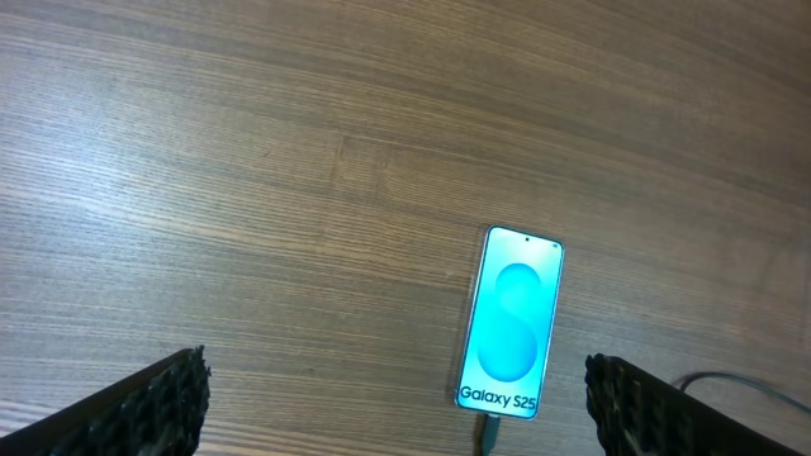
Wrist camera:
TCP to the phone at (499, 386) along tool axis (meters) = 0.164
